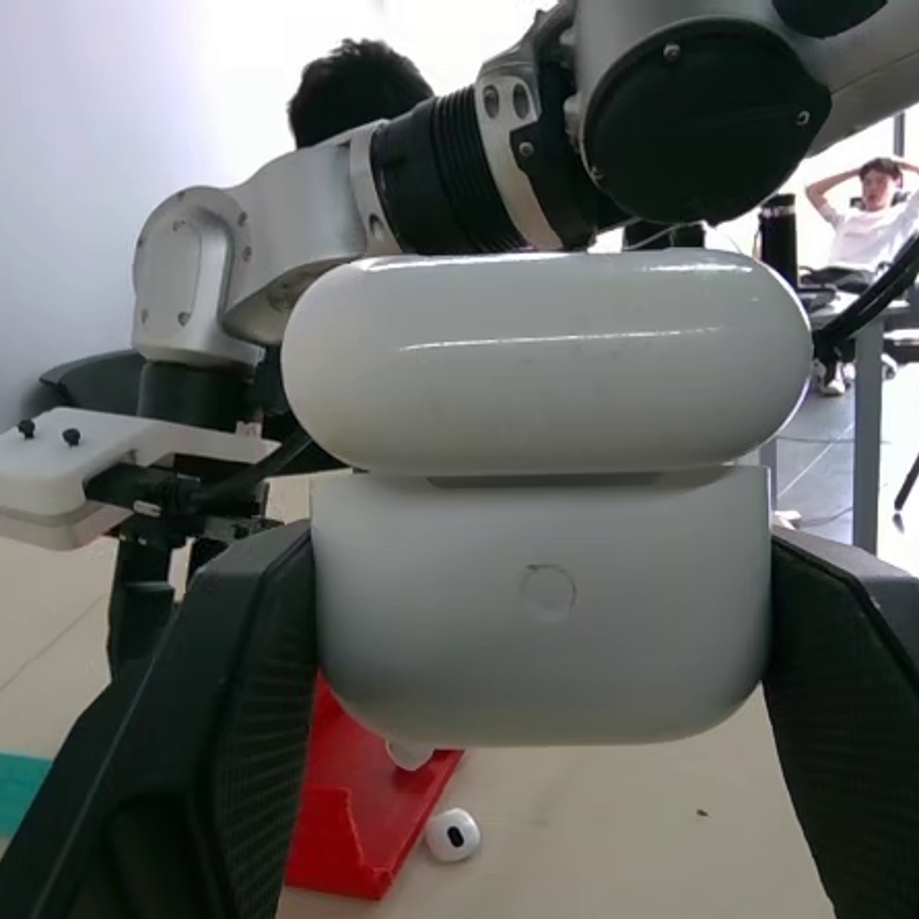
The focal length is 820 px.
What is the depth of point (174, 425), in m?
0.269
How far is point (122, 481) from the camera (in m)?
0.243
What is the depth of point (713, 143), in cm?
22.6
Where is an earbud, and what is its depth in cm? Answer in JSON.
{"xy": [452, 835], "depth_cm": 30.8}
